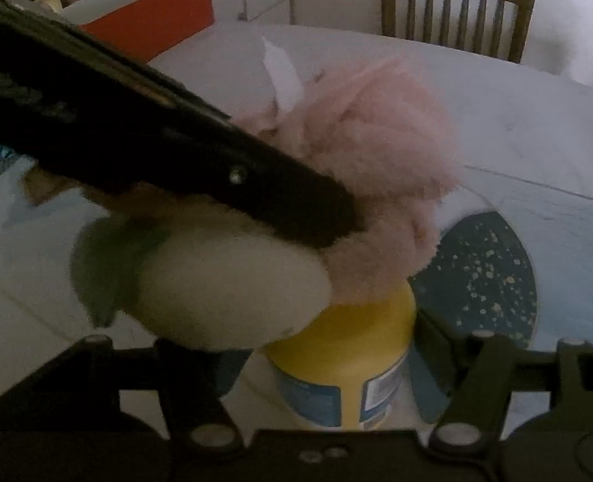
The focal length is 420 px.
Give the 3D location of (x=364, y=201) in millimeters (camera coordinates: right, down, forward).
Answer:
(19, -11, 118)

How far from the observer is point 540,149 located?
385 millimetres

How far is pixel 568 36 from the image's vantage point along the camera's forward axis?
96.3 cm

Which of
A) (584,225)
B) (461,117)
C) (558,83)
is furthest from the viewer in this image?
(558,83)

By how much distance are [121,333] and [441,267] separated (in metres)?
0.239

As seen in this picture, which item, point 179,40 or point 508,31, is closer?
point 179,40

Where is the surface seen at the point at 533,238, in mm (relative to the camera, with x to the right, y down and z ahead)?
(195, 0, 305)

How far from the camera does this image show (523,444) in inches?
1.94

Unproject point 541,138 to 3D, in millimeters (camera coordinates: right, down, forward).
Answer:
(273, -114, 399)

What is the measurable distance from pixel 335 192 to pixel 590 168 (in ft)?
1.309

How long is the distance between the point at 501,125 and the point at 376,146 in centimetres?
38.6

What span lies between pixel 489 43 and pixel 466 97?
0.834 metres

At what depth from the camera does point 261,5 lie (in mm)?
1069

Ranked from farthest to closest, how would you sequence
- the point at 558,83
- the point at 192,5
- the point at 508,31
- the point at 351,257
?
the point at 508,31 > the point at 192,5 > the point at 558,83 > the point at 351,257

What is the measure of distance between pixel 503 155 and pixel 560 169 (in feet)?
0.210

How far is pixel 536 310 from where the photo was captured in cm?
26.0

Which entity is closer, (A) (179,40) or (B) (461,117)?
(B) (461,117)

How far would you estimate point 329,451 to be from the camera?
2.18 inches

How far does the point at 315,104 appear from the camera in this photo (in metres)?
0.123

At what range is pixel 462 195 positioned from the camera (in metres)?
0.346

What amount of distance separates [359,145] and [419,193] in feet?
0.073

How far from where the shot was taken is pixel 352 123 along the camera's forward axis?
0.116 meters

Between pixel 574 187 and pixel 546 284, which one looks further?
pixel 574 187
